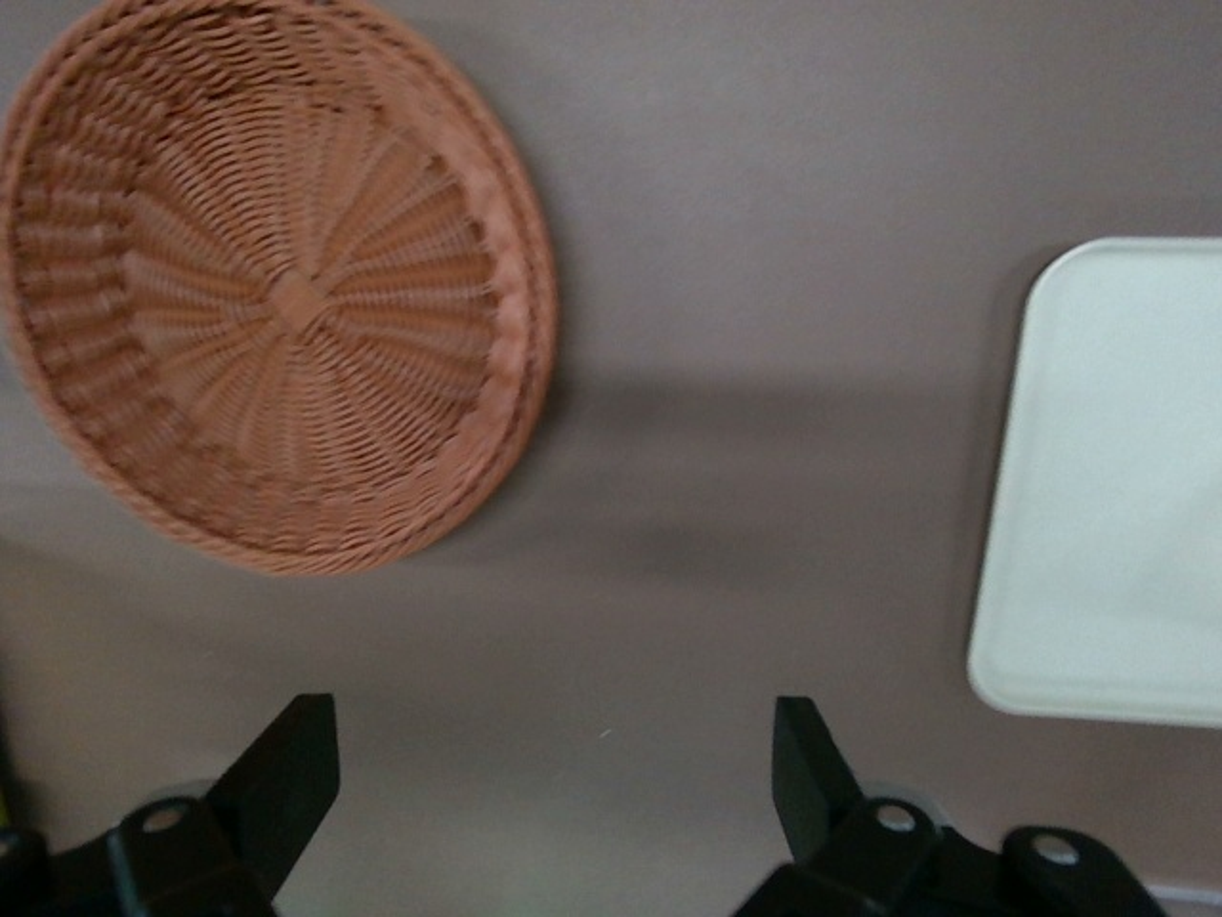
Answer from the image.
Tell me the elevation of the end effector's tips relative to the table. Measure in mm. 271 mm.
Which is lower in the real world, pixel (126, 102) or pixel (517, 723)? Pixel (517, 723).
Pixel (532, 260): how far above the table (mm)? 55 mm.
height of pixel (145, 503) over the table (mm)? 57 mm.
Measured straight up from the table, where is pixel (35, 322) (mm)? 52 mm.
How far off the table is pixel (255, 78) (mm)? 21 mm.
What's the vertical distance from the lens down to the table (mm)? 410 mm.
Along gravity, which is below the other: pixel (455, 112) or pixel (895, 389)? Pixel (895, 389).
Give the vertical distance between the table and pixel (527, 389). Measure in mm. 54 mm.
